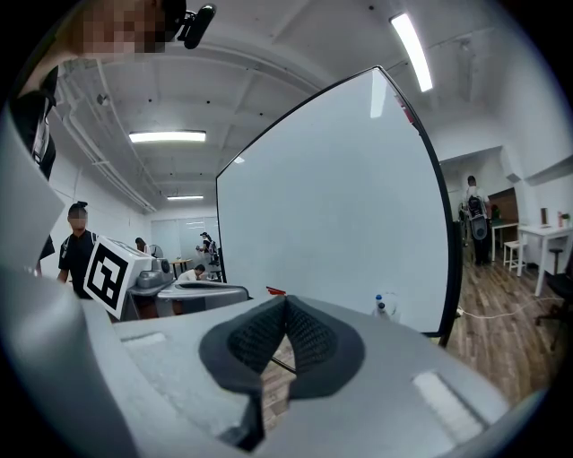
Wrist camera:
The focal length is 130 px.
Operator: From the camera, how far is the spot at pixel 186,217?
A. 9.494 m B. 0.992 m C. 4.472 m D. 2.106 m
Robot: C
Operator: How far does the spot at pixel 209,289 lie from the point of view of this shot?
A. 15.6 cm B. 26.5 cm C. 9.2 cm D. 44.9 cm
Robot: A
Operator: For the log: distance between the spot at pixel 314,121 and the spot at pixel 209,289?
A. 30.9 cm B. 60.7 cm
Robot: B
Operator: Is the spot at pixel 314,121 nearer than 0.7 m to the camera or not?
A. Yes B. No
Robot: A
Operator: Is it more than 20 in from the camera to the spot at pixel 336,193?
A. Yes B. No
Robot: B
